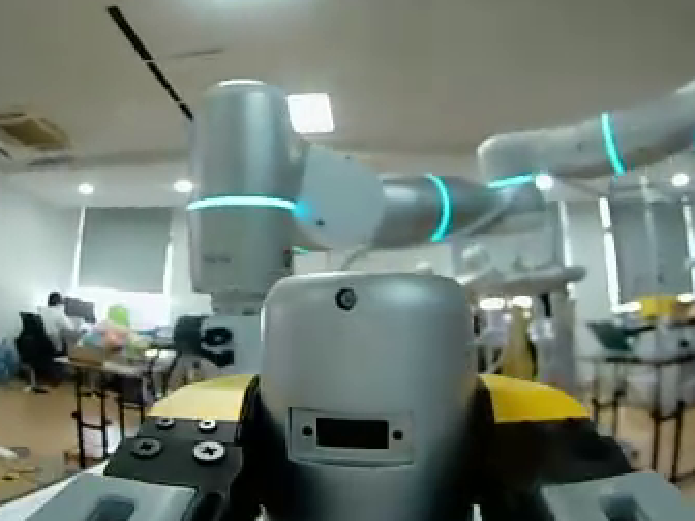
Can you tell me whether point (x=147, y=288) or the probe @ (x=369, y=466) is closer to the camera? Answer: The probe @ (x=369, y=466)
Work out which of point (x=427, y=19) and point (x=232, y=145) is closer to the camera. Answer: Point (x=232, y=145)
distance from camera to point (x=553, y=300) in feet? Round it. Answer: Approximately 7ft
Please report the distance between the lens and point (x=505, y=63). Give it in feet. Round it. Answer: Approximately 9ft
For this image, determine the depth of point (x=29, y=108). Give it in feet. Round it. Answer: Approximately 10ft
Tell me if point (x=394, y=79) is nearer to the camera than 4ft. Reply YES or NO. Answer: NO
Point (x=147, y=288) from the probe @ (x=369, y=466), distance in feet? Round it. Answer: Approximately 18ft
